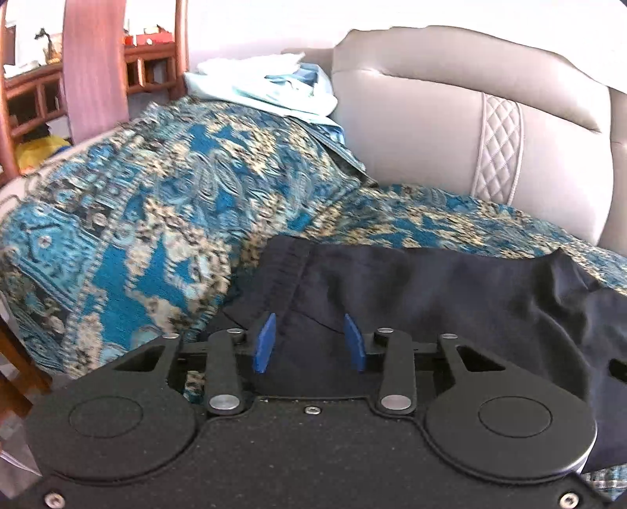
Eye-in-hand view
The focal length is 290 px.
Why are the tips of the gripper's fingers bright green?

They aren't green; the fingertips are blue.

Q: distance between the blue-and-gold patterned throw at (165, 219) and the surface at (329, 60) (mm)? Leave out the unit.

619

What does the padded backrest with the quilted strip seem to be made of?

It seems to be made of leather or a leather-like material.

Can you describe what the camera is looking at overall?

A two-fingered gripper is in the foreground, facing a piece of dark cloth spread over a patterned cover. Behind it are a padded backrest and some folded light-coloured cloth, with wooden furniture at the left.

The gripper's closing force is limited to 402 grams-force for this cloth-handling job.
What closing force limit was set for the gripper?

402 grams-force

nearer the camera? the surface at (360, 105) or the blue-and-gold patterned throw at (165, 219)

blue-and-gold patterned throw at (165, 219)

